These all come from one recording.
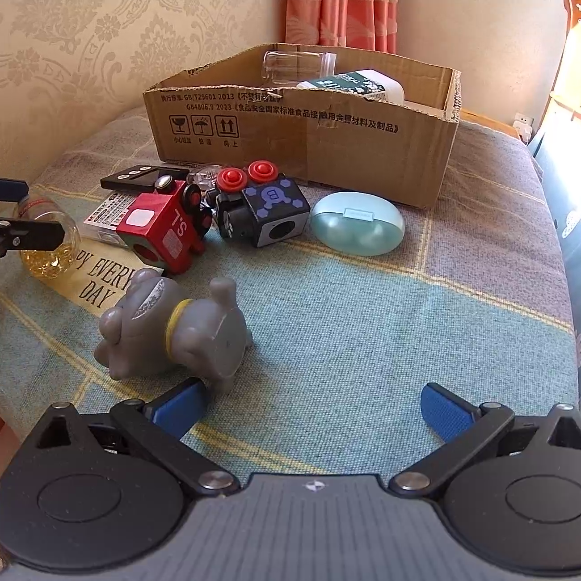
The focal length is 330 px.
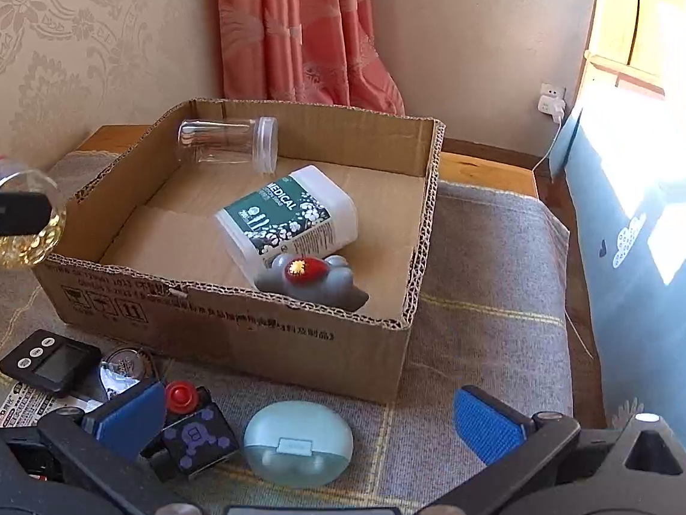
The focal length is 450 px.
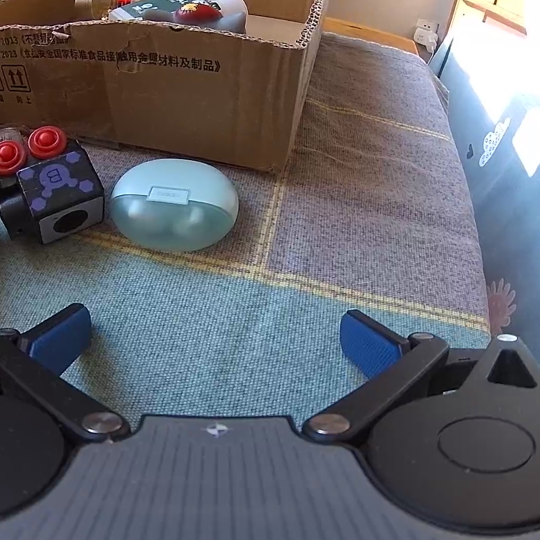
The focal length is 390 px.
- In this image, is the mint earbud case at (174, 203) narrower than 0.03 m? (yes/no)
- No.
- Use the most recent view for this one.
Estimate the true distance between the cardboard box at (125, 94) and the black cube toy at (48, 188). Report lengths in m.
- 0.066 m.
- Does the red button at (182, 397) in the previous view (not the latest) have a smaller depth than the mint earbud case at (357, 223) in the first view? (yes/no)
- No.
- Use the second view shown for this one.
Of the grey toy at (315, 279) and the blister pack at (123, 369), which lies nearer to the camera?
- The grey toy.
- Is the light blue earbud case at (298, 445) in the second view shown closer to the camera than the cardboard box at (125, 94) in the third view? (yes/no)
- No.
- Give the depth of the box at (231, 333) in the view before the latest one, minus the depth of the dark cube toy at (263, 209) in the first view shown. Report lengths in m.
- 0.062 m.
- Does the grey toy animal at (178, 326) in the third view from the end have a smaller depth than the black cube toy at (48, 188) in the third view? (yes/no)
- Yes.
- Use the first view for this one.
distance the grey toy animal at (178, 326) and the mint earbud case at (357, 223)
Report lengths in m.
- 0.118 m.
